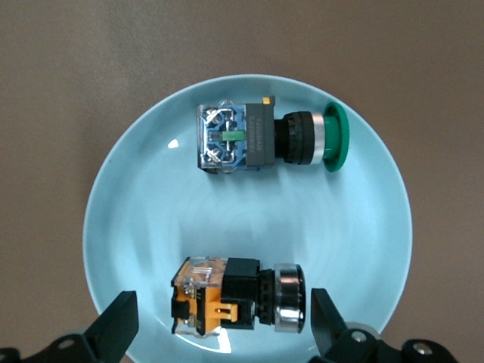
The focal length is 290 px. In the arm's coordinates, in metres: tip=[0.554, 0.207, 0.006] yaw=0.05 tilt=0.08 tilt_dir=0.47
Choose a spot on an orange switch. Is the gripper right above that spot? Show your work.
Orange switch: at (238, 295)
Going straight down, the gripper lands at: (226, 295)
Offset right in the picture ≈ 0.005 m
Offset up in the picture ≈ 0.009 m
Picture right, in the arm's axes = (cos(yaw), sin(yaw)) = (cos(0.05), sin(0.05)) = (0.999, 0.050)
Picture up, in the arm's axes = (-sin(yaw), cos(yaw)) = (-0.050, 0.999)
Move = offset right · picture right + offset up · picture up = 0.005 · (0.999, 0.050) + 0.009 · (-0.050, 0.999) = (0.005, 0.009) m
New position = tip + move = (0.554, 0.207) + (0.005, 0.009) = (0.559, 0.216) m
Distance to move = √(0.005² + 0.009²) = 0.010 m
Lined up (within 0.02 m)? 0.010 < 0.02, so yes
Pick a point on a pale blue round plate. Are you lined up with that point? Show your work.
Pale blue round plate: at (136, 181)
Going straight down, the gripper lands at: (226, 295)
Offset right in the picture ≈ -0.050 m
Offset up in the picture ≈ 0.065 m
Picture right, in the arm's axes = (cos(yaw), sin(yaw)) = (cos(0.05), sin(0.05)) = (0.999, 0.050)
Picture up, in the arm's axes = (-sin(yaw), cos(yaw)) = (-0.050, 0.999)
Move = offset right · picture right + offset up · picture up = -0.050 · (0.999, 0.050) + 0.065 · (-0.050, 0.999) = (-0.053, 0.062) m
New position = tip + move = (0.554, 0.207) + (-0.053, 0.062) = (0.501, 0.269) m
Distance to move = √((-0.053)² + 0.062²) = 0.082 m
Lined up (within 0.02 m)? 0.082 ≥ 0.02, so no
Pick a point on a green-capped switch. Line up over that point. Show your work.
Green-capped switch: at (265, 138)
Going straight down, the gripper lands at: (226, 295)
Offset right in the picture ≈ 0.021 m
Offset up in the picture ≈ 0.086 m
Picture right, in the arm's axes = (cos(yaw), sin(yaw)) = (cos(0.05), sin(0.05)) = (0.999, 0.050)
Picture up, in the arm's axes = (-sin(yaw), cos(yaw)) = (-0.050, 0.999)
Move = offset right · picture right + offset up · picture up = 0.021 · (0.999, 0.050) + 0.086 · (-0.050, 0.999) = (0.017, 0.087) m
New position = tip + move = (0.554, 0.207) + (0.017, 0.087) = (0.571, 0.294) m
Distance to move = √(0.017² + 0.087²) = 0.089 m
Lined up before the move (within 0.02 m)? 0.089 ≥ 0.02, so no
